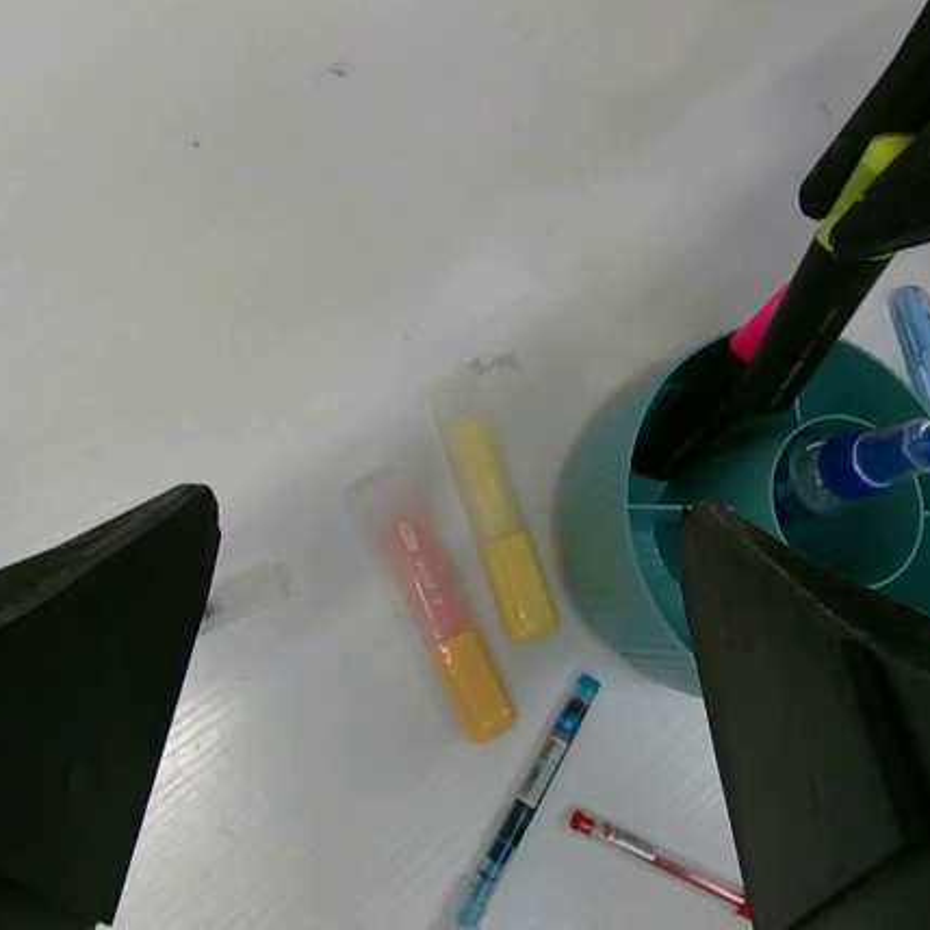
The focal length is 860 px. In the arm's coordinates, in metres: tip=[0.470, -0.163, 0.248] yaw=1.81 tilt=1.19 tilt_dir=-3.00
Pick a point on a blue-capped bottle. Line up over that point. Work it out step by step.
Blue-capped bottle: at (840, 469)
Going straight down, the gripper lands at: (344, 609)
Error right in the picture ≈ 0.155 m
Error up in the picture ≈ 0.040 m
Picture right, in the arm's axes = (cos(yaw), sin(yaw)) = (cos(1.81), sin(1.81)) = (-0.237, 0.972)
Picture up, in the arm's axes = (-sin(yaw), cos(yaw)) = (-0.972, -0.237)
Move = error right × picture right + error up × picture up = 0.155 × (-0.237, 0.972) + 0.040 × (-0.972, -0.237) = (-0.076, 0.141) m
Goal = tip + move = (0.470, -0.163) + (-0.076, 0.141) = (0.394, -0.022) m
Length of the move = √((-0.076)² + 0.141²) = 0.160 m
Already lined up (within 0.02 m)? 0.160 ≥ 0.02, so no
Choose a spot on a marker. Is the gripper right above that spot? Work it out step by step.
Marker: at (560, 735)
Going straight down, the gripper lands at: (344, 609)
Error right in the picture ≈ 0.094 m
Error up in the picture ≈ -0.052 m
Picture right, in the arm's axes = (cos(yaw), sin(yaw)) = (cos(1.81), sin(1.81)) = (-0.237, 0.972)
Picture up, in the arm's axes = (-sin(yaw), cos(yaw)) = (-0.972, -0.237)
Move = error right × picture right + error up × picture up = 0.094 × (-0.237, 0.972) + (-0.052) × (-0.972, -0.237) = (0.028, 0.104) m
Goal = tip + move = (0.470, -0.163) + (0.028, 0.104) = (0.498, -0.059) m
Length of the move = √(0.028² + 0.104²) = 0.108 m
Lined up (within 0.02 m)? 0.108 ≥ 0.02, so no
